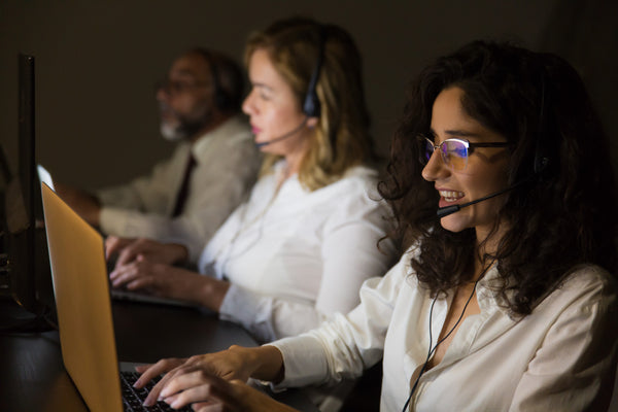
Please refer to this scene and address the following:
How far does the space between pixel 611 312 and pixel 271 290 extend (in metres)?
0.87

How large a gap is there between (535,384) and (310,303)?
2.52 feet

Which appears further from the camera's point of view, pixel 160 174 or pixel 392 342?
pixel 160 174

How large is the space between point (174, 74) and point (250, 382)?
6.60 ft

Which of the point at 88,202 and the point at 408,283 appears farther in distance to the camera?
the point at 88,202

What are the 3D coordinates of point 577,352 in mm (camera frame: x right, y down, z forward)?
(379, 207, 900)

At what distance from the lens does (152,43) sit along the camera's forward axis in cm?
335

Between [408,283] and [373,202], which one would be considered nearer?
[408,283]

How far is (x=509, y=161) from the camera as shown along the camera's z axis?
1027 millimetres

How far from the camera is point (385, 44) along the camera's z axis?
2.93 meters

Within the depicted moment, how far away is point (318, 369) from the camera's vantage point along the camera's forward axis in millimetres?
1207

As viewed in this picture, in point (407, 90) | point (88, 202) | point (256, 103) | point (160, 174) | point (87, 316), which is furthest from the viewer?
point (160, 174)

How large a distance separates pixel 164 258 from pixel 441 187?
38.6 inches

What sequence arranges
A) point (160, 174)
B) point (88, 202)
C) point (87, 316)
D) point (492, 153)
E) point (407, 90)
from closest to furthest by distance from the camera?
point (87, 316)
point (492, 153)
point (407, 90)
point (88, 202)
point (160, 174)

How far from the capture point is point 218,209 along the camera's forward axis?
229 centimetres

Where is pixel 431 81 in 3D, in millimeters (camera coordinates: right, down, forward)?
(221, -225, 1154)

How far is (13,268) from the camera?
1.26m

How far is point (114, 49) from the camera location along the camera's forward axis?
3.34 metres

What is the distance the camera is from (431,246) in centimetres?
121

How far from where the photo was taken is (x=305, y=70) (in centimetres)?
175

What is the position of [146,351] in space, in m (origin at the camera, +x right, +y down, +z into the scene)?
(-0.31, 0.28, 1.21)

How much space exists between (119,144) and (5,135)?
56 cm

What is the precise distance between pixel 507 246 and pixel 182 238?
1.45 m
